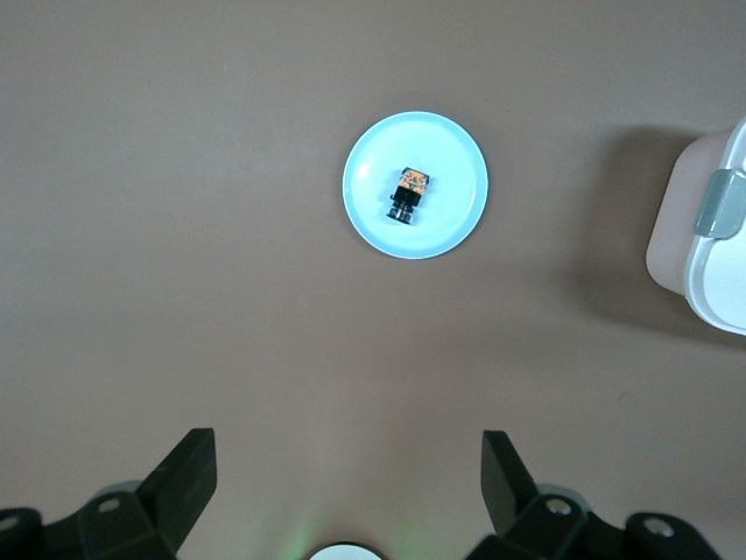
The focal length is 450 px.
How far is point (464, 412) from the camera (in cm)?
65.3
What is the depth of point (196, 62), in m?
0.587
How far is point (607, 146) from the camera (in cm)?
57.4
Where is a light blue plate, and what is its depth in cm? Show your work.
Position in the image: (426, 142)
Opposite edges: (415, 112), (415, 258)
Apparent size = 258 - 112 = 146 px
Real size ≈ 18.5 cm
Distance = focal length × real size / apparent size = 450 × 18.5 / 146 = 57.0 cm
